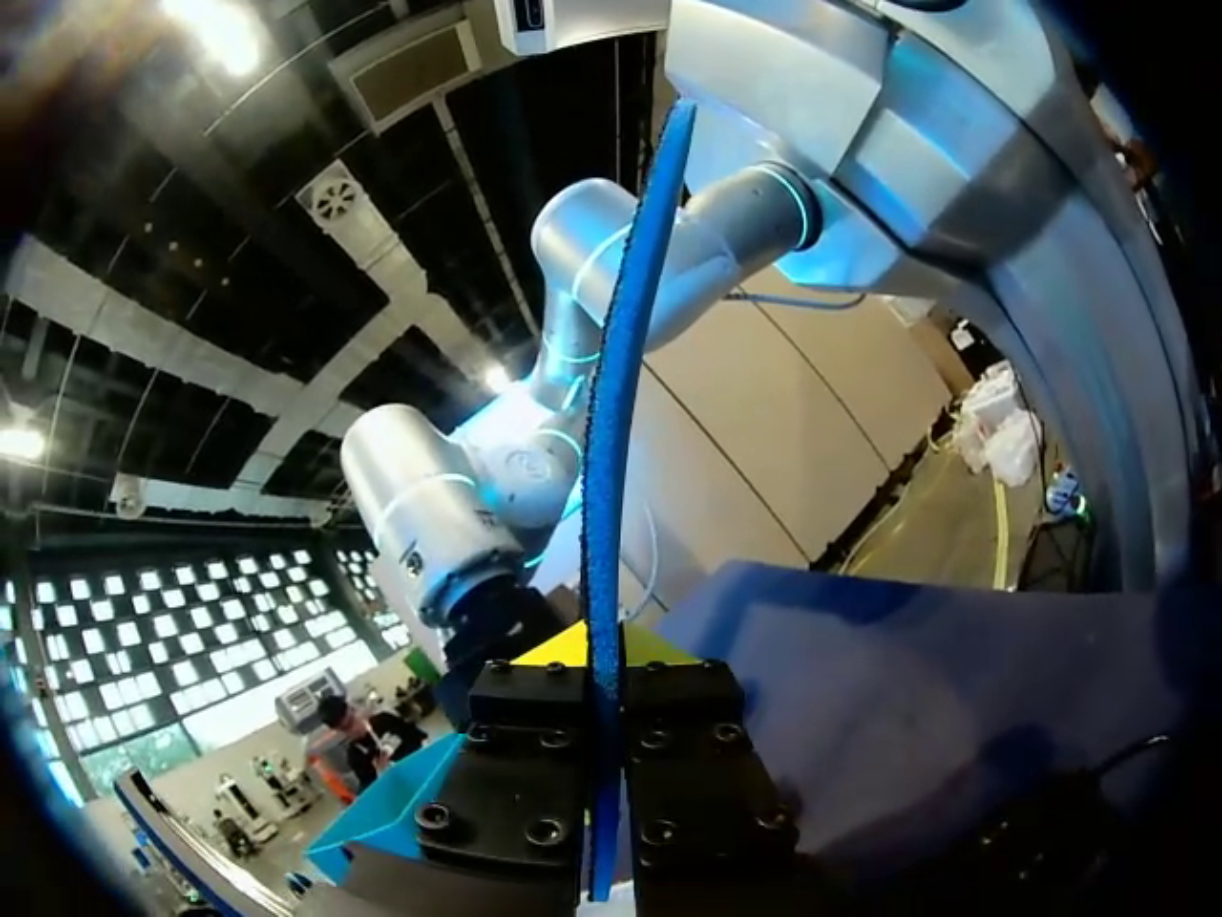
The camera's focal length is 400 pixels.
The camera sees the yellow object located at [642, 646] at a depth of 10 centimeters.
